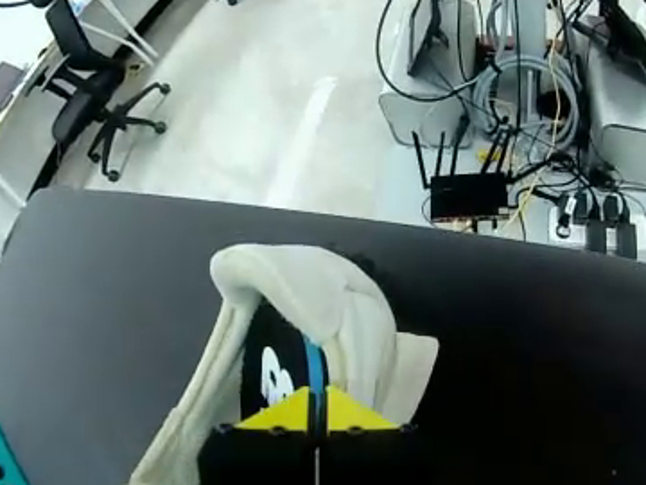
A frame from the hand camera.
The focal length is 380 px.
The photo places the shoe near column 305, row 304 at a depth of 13 centimeters.
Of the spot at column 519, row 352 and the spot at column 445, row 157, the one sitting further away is the spot at column 445, row 157.
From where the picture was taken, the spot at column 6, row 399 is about 37 centimeters away.
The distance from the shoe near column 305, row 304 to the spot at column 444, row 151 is 96 centimeters.
